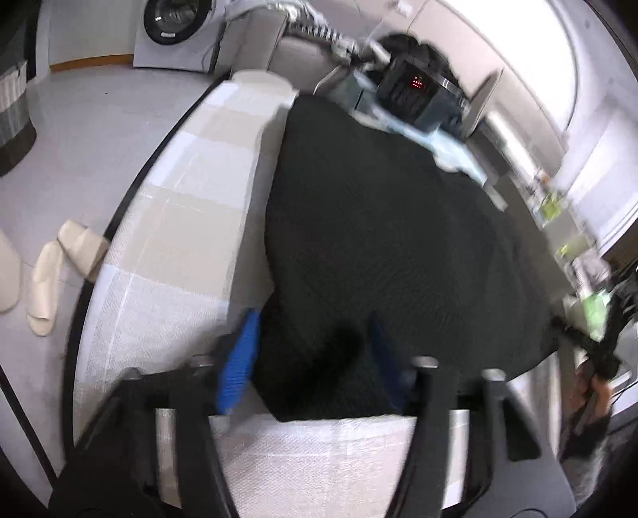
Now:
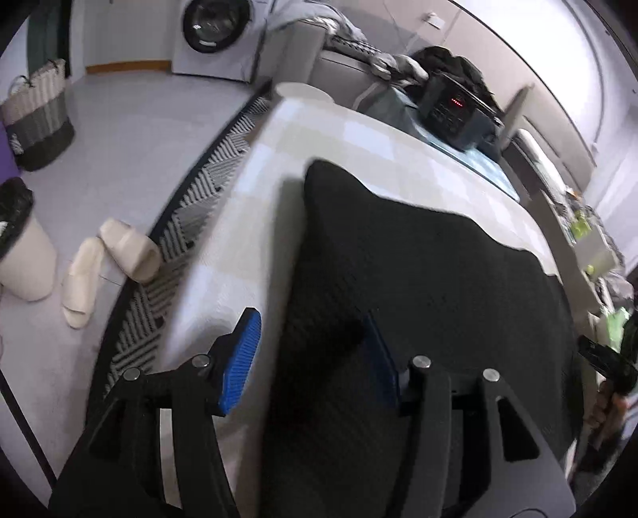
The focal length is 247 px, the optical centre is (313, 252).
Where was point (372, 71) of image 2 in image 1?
[332, 57]
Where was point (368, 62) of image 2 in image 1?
[328, 48]
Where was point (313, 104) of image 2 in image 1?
[249, 86]
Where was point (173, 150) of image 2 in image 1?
[129, 145]
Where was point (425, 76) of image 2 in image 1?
[386, 60]
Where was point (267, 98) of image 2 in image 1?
hidden
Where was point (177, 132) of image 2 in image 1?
[134, 126]
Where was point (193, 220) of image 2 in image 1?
hidden
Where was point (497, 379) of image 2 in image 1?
on the gripper
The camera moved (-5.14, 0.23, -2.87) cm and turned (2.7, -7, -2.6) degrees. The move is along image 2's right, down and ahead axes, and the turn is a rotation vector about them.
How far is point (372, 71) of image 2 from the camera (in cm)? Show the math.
Match in image 1: (332, 57)
Lens distortion: too large to triangulate
Depth: about 115.5 cm
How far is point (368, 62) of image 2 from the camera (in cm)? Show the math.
Match in image 1: (328, 48)
Lens distortion: too large to triangulate
Depth: about 117.8 cm
